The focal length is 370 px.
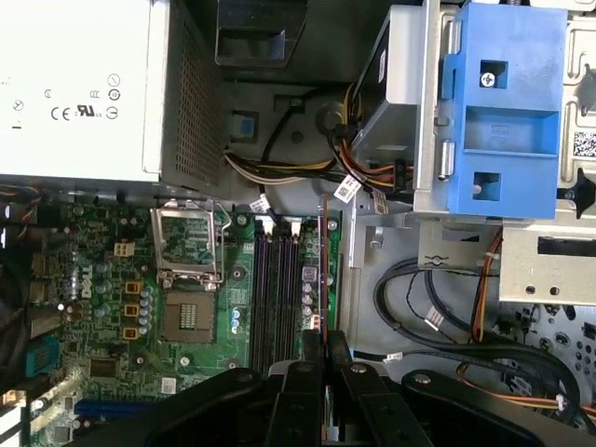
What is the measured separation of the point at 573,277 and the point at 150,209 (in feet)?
0.913

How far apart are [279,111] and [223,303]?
163 mm

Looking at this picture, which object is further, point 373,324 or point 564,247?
point 373,324

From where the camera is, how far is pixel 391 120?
0.176m

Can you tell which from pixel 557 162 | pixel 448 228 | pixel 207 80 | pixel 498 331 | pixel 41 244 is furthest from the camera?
pixel 498 331

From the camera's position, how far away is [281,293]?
0.951 ft

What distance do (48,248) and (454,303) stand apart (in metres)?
0.334

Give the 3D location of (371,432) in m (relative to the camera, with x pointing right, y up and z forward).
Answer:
(0.016, -0.045, 0.081)

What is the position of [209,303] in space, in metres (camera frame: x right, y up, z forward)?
(-0.071, -0.060, 0.293)

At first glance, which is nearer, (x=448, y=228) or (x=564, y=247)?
(x=564, y=247)

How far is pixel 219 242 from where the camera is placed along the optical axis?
28.9 centimetres

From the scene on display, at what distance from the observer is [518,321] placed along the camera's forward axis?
11.70 inches

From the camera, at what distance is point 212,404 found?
0.308ft

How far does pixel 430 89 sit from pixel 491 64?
0.024 meters

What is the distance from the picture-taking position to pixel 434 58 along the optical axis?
14.6 centimetres

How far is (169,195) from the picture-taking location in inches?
9.81

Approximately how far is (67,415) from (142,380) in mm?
68

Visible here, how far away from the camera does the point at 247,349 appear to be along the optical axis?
29.6 cm

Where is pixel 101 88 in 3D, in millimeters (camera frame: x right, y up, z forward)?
(-82, 58, 151)

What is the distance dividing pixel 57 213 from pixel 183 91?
7.29 inches

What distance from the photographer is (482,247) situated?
0.253 metres

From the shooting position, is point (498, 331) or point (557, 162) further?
point (498, 331)

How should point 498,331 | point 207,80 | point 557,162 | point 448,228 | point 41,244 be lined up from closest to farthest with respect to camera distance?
point 557,162 < point 207,80 < point 448,228 < point 41,244 < point 498,331
